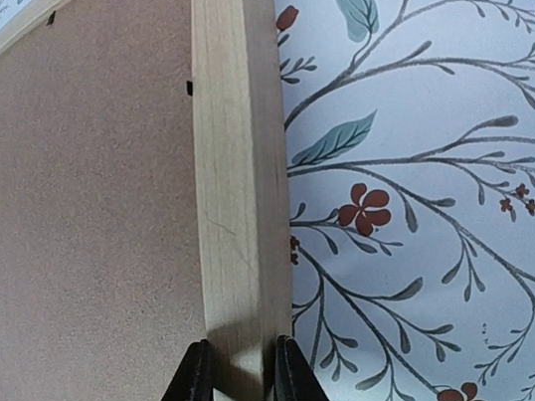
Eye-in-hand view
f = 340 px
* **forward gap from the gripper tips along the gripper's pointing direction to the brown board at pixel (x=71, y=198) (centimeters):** 6
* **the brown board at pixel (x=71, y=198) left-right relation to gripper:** left
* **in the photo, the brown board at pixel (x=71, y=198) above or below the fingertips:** above
